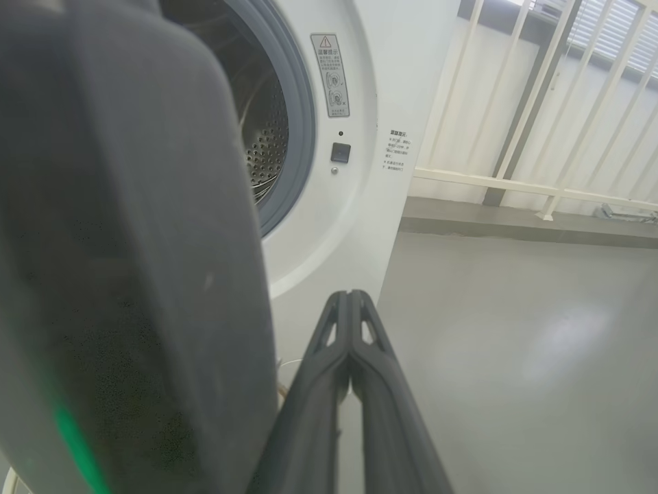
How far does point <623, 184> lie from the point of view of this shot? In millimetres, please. 1535
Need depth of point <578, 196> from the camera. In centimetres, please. 152.3
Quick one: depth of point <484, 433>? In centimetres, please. 60.8
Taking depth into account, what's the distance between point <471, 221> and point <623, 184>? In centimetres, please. 88.2
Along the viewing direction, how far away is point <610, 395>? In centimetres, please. 72.9
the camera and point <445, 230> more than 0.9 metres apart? yes
